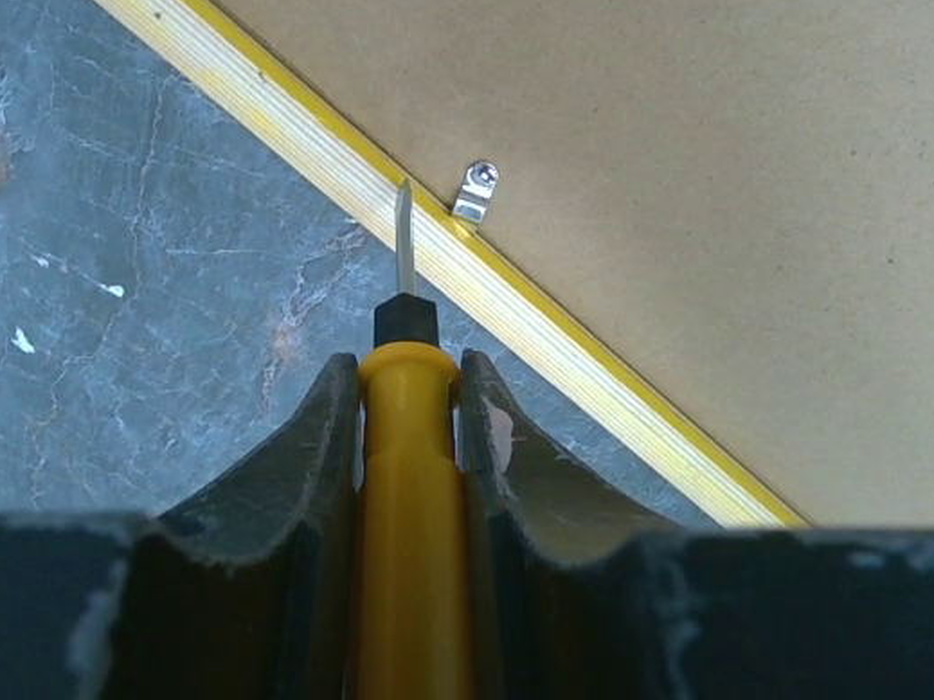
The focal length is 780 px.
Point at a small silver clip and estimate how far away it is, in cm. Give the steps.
Position in the image: (477, 189)
Edge pixels: (466, 218), (486, 162)
Apparent size = sqrt((486 - 466)^2 + (218 - 162)^2) = 59 px
Real size ≈ 1.6 cm
Distance from the camera = focal length * real size / apparent size = 780 * 1.6 / 59 = 21.2 cm
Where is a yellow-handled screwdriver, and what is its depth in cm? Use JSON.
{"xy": [411, 540], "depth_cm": 9.7}
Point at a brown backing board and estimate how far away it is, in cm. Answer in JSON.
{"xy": [763, 107], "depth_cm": 17.6}
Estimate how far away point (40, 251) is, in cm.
24.3
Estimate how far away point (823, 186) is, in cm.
18.3
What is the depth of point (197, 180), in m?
0.22
